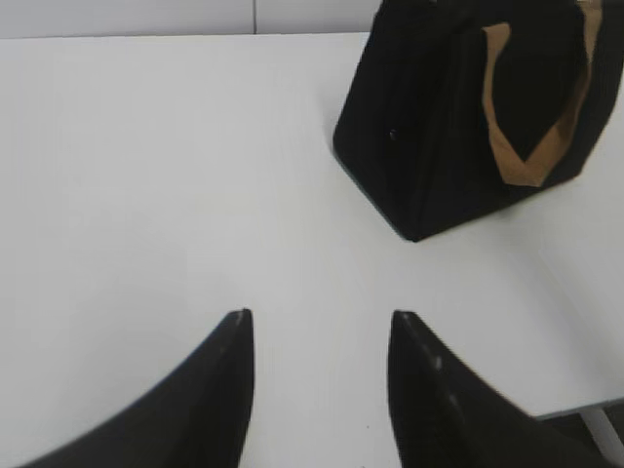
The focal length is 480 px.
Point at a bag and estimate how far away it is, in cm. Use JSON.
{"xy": [480, 104], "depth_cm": 38.7}
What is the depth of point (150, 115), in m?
0.54
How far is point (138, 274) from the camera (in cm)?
40.2
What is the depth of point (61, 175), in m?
0.47
